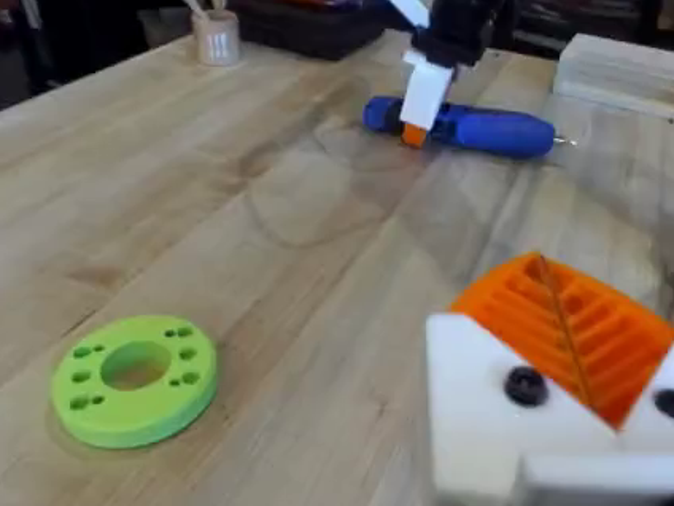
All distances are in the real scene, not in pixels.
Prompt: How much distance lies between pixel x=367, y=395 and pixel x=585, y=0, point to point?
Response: 160 centimeters

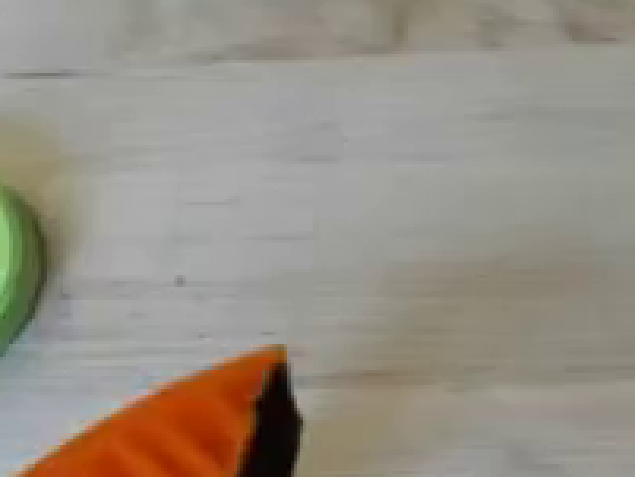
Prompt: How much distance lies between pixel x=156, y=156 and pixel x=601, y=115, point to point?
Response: 17 centimeters

